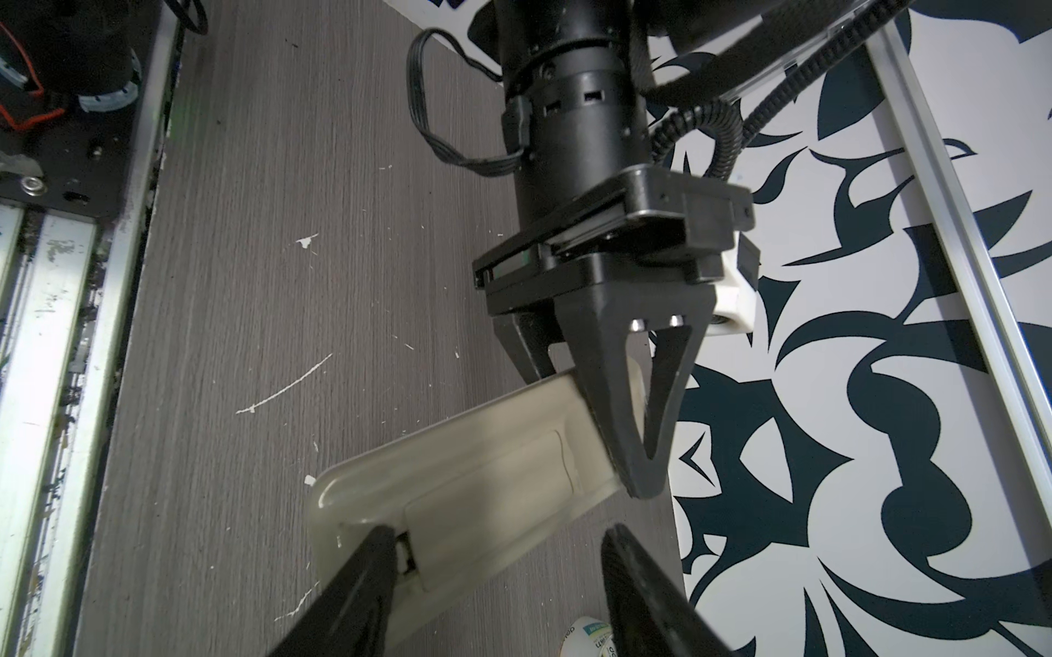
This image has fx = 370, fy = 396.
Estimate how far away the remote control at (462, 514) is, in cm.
10.4
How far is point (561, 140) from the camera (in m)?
0.13
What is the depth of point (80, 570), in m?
0.21
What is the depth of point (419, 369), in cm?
37.4
